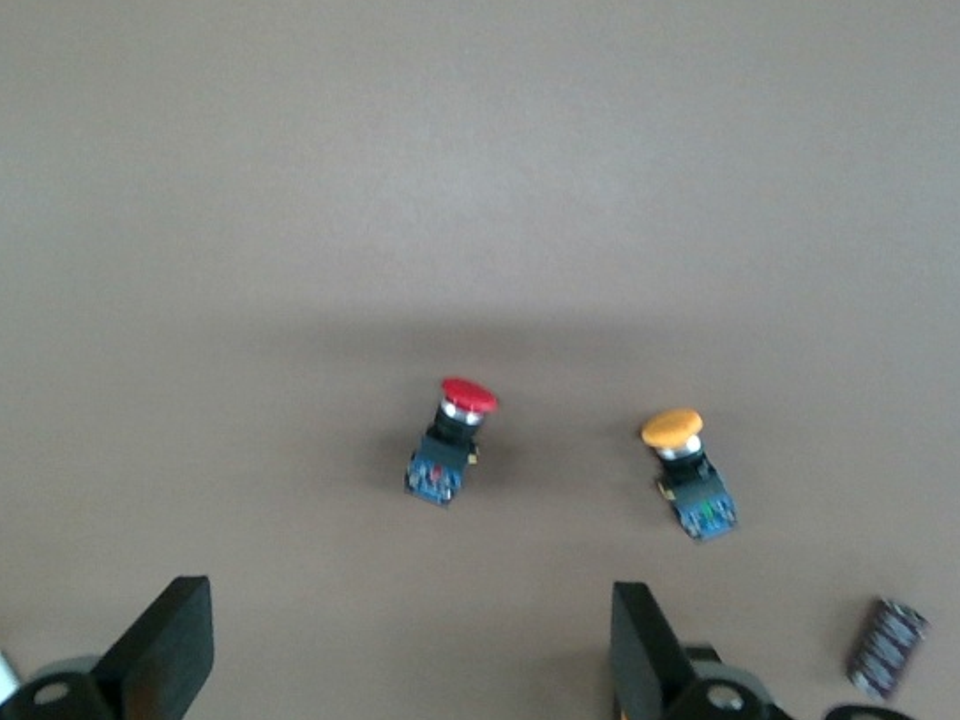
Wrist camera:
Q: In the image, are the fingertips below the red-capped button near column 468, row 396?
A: Yes.
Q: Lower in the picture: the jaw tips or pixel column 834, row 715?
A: Pixel column 834, row 715 is lower in the picture.
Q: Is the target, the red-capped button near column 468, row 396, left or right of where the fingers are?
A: Right!
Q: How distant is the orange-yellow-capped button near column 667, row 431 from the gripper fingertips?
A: My estimate: 31.0 cm.
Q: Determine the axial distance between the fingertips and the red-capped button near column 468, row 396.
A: 27.9 cm or so.
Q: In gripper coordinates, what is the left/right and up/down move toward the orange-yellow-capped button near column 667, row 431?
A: Go 14.5 cm to the right and 2.4 cm down.
